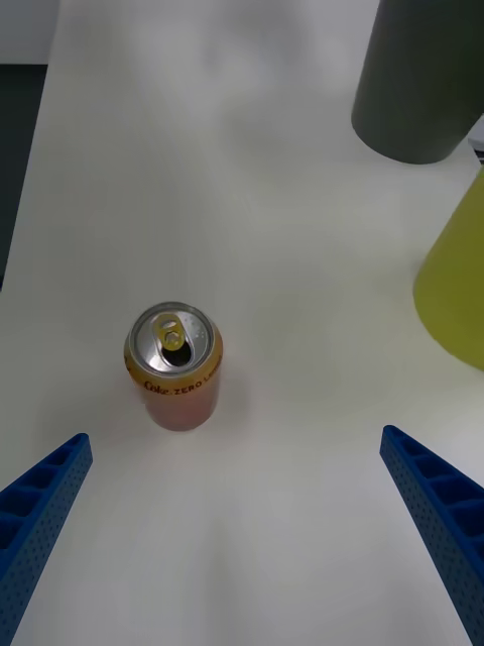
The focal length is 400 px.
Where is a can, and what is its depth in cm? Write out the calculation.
Position in the image: (175, 361)
Endpoints: (126, 366), (220, 366)
Span in pixels = 220 − 126 = 94 px
Actual span ≈ 6.1 cm
Distance = focal length × actual span ÷ span in pixels = 400 × 6.1 ÷ 94 = 26.0 cm
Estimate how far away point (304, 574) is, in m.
0.31
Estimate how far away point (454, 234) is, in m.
0.37
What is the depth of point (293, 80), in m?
0.64
